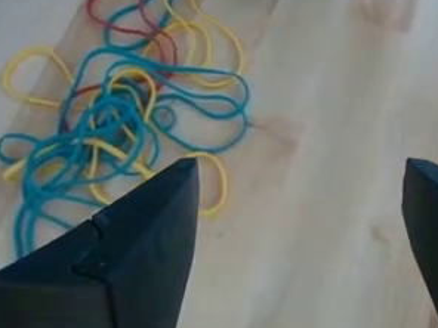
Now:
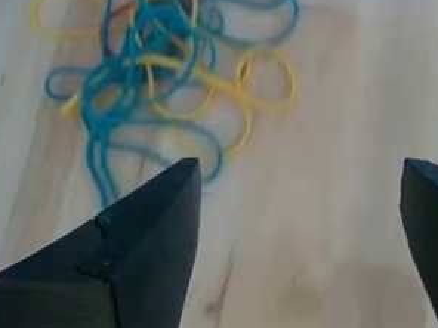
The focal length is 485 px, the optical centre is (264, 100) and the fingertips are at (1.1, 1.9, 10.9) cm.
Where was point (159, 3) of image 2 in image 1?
[119, 92]
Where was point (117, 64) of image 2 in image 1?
[67, 140]
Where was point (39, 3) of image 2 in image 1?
[14, 66]
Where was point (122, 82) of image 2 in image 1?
[67, 157]
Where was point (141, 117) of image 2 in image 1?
[75, 195]
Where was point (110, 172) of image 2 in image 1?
[33, 238]
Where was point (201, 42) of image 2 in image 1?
[149, 136]
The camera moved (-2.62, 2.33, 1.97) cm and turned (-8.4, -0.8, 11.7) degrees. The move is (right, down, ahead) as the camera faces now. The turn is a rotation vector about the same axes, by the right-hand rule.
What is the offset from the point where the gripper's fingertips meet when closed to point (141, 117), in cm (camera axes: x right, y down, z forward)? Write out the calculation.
In image 1: (75, 195)
Lens distortion: small
With the camera's turn undone = (75, 195) rotated by (8.4, 0.8, -11.7) degrees = (102, 157)
Shift in y = 157 - 117 = 40 px
Pixels from centre = 157 - 100 = 57 px
Depth = (focal length * move down - pixels from centre * move ahead) / shift = (485 * 2.33 - 57 * 1.97) / 40 = (1130.05 - 112.29) / 40 = 1017.76 / 40 = 25.4 cm
Right of the camera = (x - centre x) * depth / focal length = (141 - 264) * 25.4 / 485 = -6.4 cm
Down from the camera = (y - centre y) * depth / focal length = (117 - 100) * 25.4 / 485 = 0.9 cm
From the fingertips = (right, down, depth) - fingertips = (-6.4, 0.9, 25.4) - (1.1, 1.9, 10.9) = (-7.5, -1.0, 14.5) cm
Is that point where the fingertips would close? no
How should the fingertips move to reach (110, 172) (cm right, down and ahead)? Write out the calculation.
In image 1: (33, 238)
Lens distortion: small
With the camera's turn undone = (33, 238) rotated by (8.4, 0.8, -11.7) degrees = (74, 204)
Shift in x = 74 - 110 = -36 px
Pixels from centre = 74 - 264 = -190 px
Depth = (focal length * move right - pixels from centre * move ahead) / shift = (485 * (-2.62) - (-190) * 1.97) / (-36) = (-1270.7 - (-374.3)) / (-36) = -896.4 / (-36) = 24.9 cm
Right of the camera = (x - centre x) * depth / focal length = (110 - 264) * 24.9 / 485 = -7.9 cm
Down from the camera = (y - centre y) * depth / focal length = (172 - 100) * 24.9 / 485 = 3.7 cm
From the fingertips = (right, down, depth) - fingertips = (-7.9, 3.7, 24.9) - (1.1, 1.9, 10.9) = (-9.0, 1.8, 14.0) cm
Is that point where the fingertips would close? no
